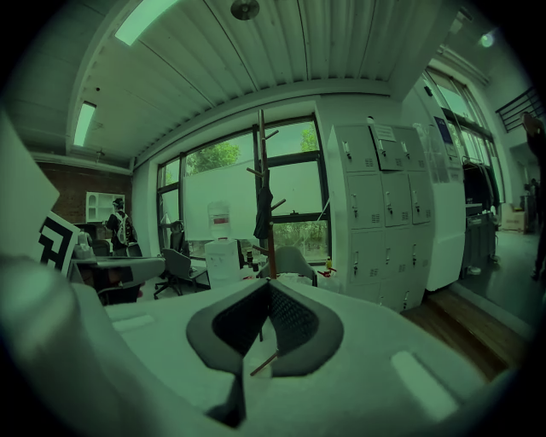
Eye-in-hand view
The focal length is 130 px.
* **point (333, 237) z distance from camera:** 1.43 meters
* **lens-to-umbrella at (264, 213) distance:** 0.55 meters
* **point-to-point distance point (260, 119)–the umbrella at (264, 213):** 0.54 meters
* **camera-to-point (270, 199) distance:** 0.57 meters
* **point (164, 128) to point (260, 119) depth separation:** 1.08 meters
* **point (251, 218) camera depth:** 1.90 meters
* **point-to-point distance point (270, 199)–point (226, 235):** 1.05 meters
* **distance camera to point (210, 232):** 1.41 meters
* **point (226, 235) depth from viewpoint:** 1.43 meters
